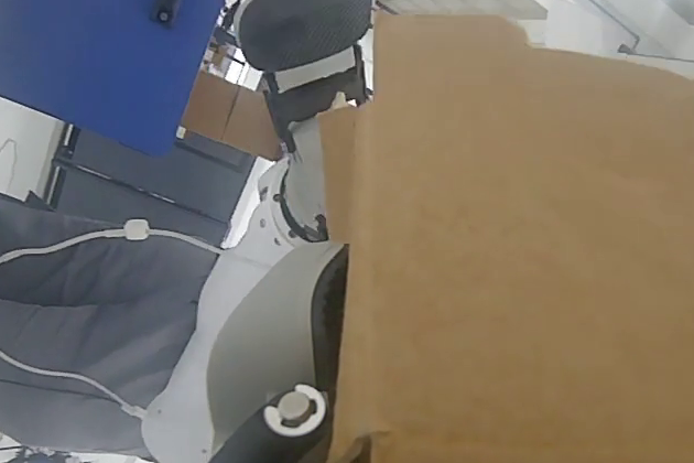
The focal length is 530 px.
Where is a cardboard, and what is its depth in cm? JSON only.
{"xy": [224, 112], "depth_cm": 73.5}
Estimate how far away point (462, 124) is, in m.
0.10
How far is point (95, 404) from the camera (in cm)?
80.0
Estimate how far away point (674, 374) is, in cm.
7.2
